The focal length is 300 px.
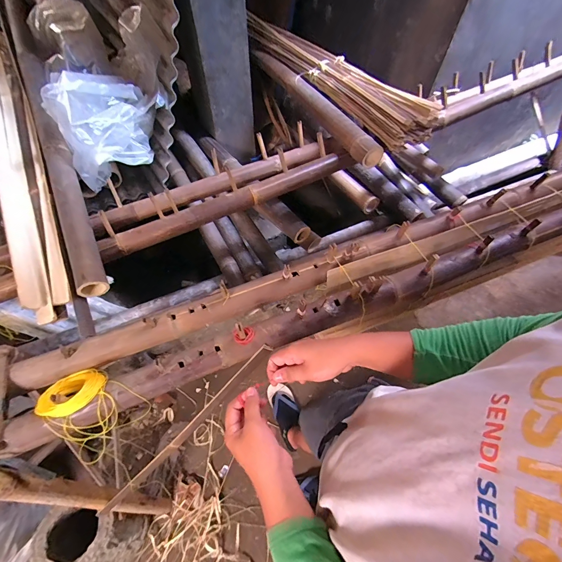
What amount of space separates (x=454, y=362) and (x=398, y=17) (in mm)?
1409

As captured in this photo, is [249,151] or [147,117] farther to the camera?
[249,151]

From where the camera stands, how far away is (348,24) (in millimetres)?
1409

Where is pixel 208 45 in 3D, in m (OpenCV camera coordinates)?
(-0.260, -0.842, 1.074)

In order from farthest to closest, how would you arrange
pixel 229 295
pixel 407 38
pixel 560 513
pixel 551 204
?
pixel 407 38, pixel 551 204, pixel 229 295, pixel 560 513

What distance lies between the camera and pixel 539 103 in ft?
5.02

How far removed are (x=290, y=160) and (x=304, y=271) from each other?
1.505 ft

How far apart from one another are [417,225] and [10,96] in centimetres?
141.5

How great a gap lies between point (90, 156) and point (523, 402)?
107.7 centimetres

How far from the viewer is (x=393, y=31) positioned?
1.26 m

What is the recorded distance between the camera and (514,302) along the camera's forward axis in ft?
5.75

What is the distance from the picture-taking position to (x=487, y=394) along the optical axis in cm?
23.1

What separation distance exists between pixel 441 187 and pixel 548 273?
3.114 feet

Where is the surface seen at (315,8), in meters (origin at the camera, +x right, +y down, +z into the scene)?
(0.171, -1.330, 1.467)

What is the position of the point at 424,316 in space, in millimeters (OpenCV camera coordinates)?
(790, 196, 1657)

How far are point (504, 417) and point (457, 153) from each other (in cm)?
212.4

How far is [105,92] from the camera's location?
2.859 feet

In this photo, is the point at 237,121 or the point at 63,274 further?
the point at 237,121

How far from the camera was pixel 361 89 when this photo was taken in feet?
3.24

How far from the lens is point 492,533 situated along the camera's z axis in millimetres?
189

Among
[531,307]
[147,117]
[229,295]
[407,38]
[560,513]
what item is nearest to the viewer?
[560,513]

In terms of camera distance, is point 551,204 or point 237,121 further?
point 237,121

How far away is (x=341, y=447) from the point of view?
42.1 centimetres
